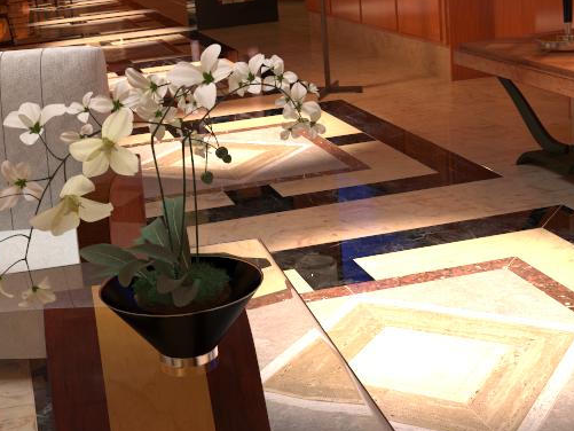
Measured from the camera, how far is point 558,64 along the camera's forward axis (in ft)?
14.1

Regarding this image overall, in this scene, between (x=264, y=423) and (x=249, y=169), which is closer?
(x=264, y=423)

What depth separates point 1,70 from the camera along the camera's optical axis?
3362mm

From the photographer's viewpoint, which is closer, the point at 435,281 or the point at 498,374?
the point at 498,374

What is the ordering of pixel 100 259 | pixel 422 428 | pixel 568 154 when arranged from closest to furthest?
1. pixel 100 259
2. pixel 422 428
3. pixel 568 154

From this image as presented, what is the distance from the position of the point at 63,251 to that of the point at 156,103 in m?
1.22

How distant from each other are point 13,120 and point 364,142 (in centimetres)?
398

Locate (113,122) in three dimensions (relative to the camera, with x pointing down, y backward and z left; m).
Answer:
(-0.17, -1.85, 0.32)

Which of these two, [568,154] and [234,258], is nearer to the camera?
[234,258]

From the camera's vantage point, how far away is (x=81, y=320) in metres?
2.32

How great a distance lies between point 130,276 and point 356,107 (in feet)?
16.5

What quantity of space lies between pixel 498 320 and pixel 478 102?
3.42m

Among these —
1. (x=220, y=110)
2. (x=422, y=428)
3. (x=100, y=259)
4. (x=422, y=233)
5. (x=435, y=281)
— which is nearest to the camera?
(x=100, y=259)

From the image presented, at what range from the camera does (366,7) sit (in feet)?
28.2

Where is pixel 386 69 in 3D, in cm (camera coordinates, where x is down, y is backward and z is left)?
(-116, -806, -78)

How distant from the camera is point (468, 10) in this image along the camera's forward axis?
7.24 m

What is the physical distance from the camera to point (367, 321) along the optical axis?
3.44m

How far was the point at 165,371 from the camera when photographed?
2.04 metres

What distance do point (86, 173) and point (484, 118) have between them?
14.9 feet

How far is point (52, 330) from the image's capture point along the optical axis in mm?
2277

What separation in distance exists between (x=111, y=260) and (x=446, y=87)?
17.6 feet

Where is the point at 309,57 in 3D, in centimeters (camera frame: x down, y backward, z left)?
(-139, -895, -20)

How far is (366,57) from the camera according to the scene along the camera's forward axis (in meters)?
8.69
